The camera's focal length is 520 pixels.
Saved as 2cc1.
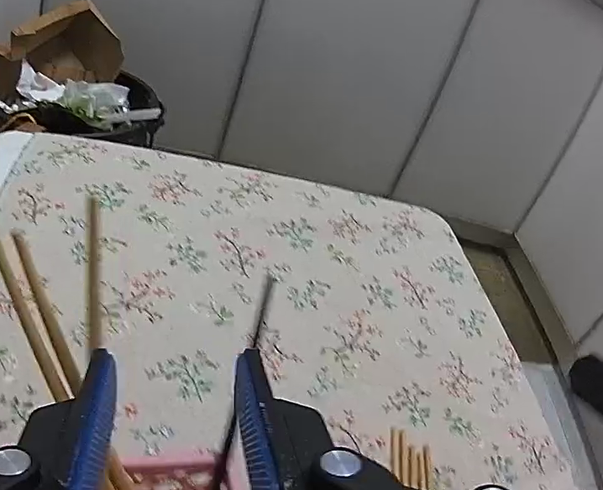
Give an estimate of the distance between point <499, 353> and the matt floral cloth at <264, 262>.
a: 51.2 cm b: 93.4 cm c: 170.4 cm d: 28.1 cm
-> d: 28.1 cm
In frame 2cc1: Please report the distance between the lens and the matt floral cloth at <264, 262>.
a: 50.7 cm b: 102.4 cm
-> a: 50.7 cm
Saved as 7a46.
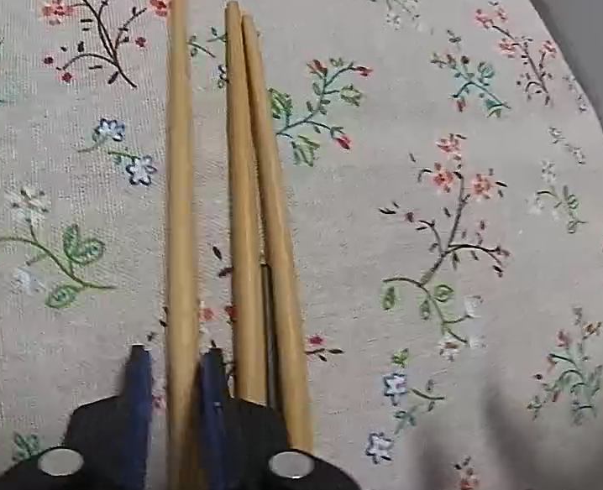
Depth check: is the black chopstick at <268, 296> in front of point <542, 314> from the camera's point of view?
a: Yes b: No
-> a: Yes
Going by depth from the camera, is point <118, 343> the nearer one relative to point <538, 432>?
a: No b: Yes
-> b: Yes
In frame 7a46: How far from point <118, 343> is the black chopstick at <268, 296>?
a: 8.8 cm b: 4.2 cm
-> b: 4.2 cm
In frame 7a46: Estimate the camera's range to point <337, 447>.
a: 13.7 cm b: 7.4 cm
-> a: 13.7 cm
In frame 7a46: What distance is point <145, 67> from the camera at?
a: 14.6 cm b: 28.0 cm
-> a: 14.6 cm
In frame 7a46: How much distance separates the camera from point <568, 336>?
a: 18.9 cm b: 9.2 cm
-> a: 18.9 cm
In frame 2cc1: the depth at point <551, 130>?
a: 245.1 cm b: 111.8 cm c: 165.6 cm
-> b: 111.8 cm
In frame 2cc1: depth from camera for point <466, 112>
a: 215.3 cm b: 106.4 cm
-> b: 106.4 cm
